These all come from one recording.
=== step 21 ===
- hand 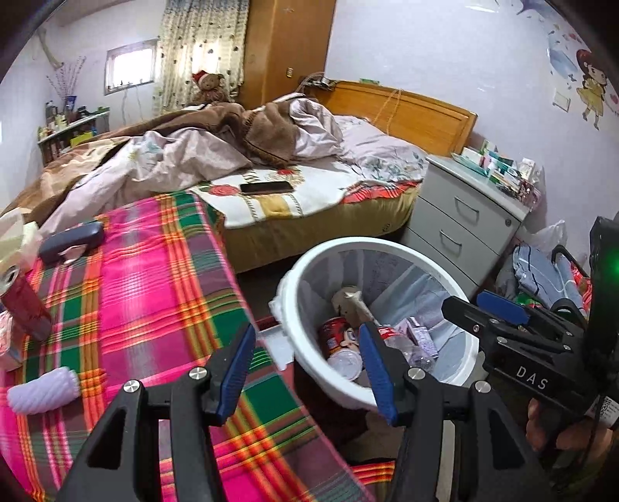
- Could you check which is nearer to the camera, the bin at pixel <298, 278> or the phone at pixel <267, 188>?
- The bin, by the look of it.
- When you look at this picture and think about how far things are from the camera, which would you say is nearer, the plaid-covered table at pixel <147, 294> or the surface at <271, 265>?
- The plaid-covered table at pixel <147, 294> is closest.
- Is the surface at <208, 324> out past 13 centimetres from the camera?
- Yes
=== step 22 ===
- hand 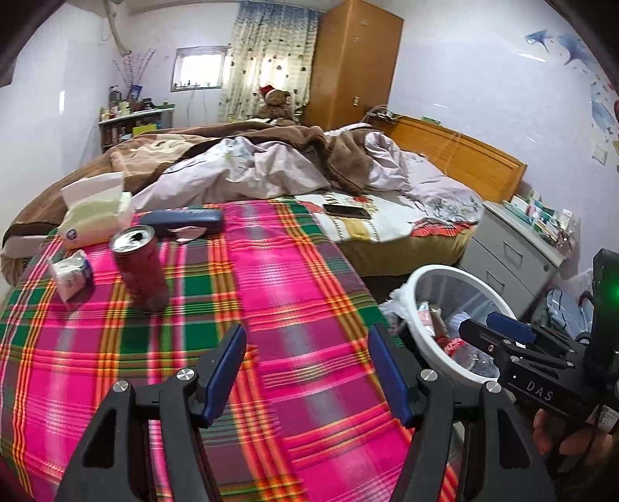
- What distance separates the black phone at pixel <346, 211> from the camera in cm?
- Maybe 75.5 centimetres.
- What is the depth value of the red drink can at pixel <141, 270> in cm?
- Close to 18.5 centimetres.
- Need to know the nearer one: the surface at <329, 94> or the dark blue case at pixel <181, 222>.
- The dark blue case at pixel <181, 222>, by the look of it.
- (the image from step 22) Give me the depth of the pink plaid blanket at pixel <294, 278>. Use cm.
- Around 29.9 centimetres.
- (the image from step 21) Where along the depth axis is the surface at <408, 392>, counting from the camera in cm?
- Close to 7.0 centimetres.
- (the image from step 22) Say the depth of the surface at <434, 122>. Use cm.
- Roughly 125.9 centimetres from the viewpoint.
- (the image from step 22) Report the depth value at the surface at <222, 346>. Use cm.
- Around 9.3 centimetres.
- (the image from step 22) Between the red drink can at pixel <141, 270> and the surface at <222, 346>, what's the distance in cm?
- Approximately 15.3 centimetres.
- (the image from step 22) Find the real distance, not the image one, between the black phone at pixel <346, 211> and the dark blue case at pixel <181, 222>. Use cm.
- It's about 55.0 centimetres.
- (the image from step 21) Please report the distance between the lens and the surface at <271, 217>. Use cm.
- 58.8 centimetres or so.
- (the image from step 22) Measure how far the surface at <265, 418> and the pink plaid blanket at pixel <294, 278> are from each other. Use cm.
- approx 17.5 centimetres
